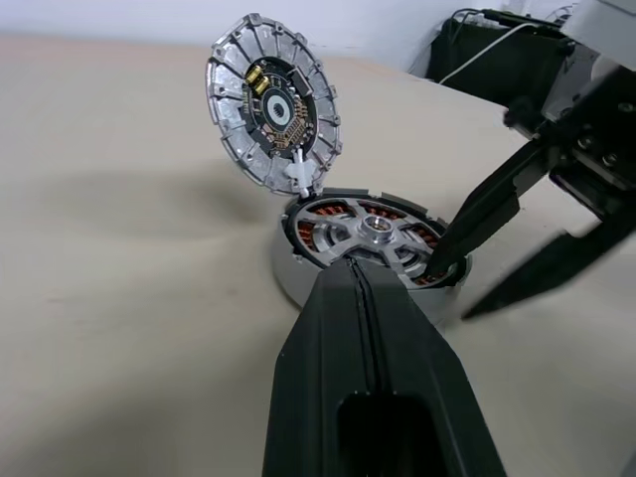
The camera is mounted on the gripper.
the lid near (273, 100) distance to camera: 201 mm.
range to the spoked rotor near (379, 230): 185 mm.
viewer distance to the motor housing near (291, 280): 170 mm.
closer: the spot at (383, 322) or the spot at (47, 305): The spot at (383, 322).
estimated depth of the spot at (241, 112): 185 mm.
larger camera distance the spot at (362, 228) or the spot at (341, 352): The spot at (362, 228).
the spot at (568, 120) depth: 165 mm.
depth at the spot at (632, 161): 151 mm.
